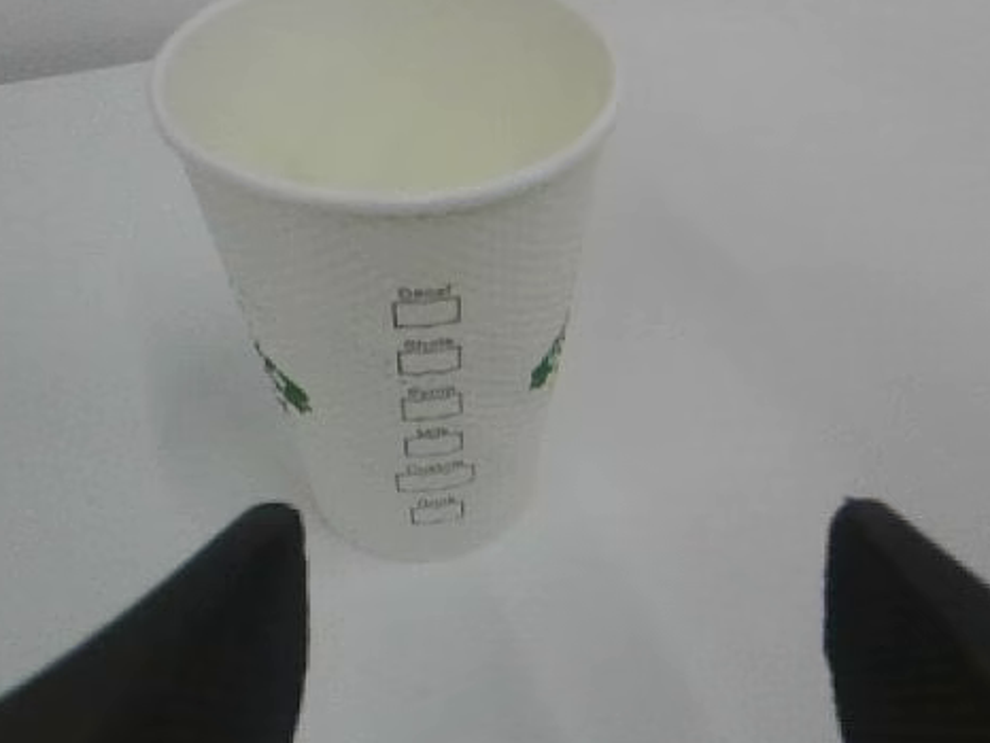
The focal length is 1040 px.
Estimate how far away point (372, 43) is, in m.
0.232
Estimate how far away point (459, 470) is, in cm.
22.8
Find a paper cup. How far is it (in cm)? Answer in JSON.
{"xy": [389, 243], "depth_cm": 17.1}
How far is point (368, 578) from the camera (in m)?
0.249
